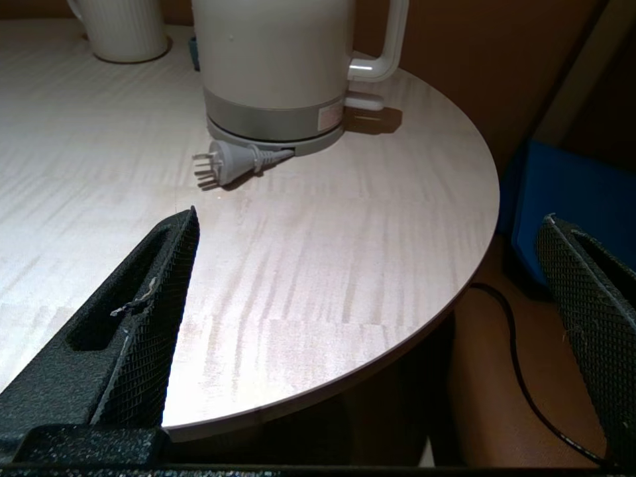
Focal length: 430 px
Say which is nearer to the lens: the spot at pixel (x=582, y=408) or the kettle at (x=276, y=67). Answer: The kettle at (x=276, y=67)
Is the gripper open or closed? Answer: The gripper is open.
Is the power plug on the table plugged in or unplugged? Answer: Unplugged
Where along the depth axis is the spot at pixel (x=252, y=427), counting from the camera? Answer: Approx. 27.3 centimetres
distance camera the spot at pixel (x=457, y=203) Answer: Approx. 36.0 centimetres
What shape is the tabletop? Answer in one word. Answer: Round
